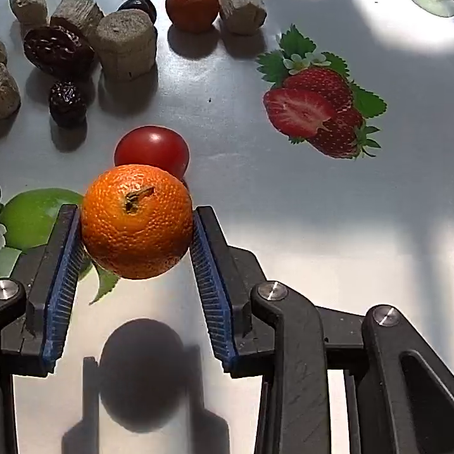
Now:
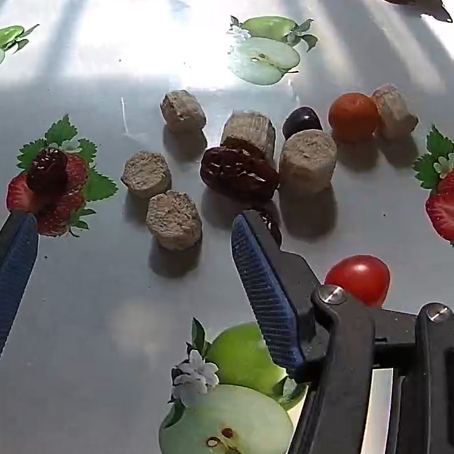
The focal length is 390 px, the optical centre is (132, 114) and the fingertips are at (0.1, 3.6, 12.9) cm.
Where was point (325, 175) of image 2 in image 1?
[137, 51]
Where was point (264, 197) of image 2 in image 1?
[81, 74]
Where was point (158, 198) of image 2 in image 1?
out of view
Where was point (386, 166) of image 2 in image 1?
[225, 56]
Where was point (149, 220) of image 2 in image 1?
out of view
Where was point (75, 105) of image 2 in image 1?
out of view
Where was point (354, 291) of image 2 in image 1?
[144, 158]
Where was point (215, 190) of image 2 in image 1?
[37, 66]
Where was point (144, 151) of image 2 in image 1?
out of view
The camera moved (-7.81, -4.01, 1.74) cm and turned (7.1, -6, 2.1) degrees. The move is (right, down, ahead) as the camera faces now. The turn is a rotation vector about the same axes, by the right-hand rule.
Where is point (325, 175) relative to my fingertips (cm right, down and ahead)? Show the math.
Same point in image 1: (137, 51)
Lens distortion: too large to triangulate
Depth: about 18.3 cm
Right of the camera: about 10.0 cm
Down from the camera: about 3.2 cm
From the fingertips = (right, down, depth) - fingertips = (10.0, 3.2, 18.3) - (0.1, 3.6, 12.9) = (9.9, -0.4, 5.4) cm
Would the fingertips close on that exact spot? no
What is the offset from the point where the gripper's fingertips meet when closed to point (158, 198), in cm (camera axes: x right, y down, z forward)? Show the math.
Same point in image 1: out of view, so can't triangulate
Depth: about 19.9 cm
Right of the camera = (x - centre x) * depth / focal length = (158 - 132) * 19.9 / 390 = 1.3 cm
Down from the camera = (y - centre y) * depth / focal length = (198 - 114) * 19.9 / 390 = 4.3 cm
From the fingertips = (right, down, depth) - fingertips = (1.3, 4.3, 19.9) - (0.1, 3.6, 12.9) = (1.2, 0.7, 7.0) cm
Would the fingertips close on that exact spot? no
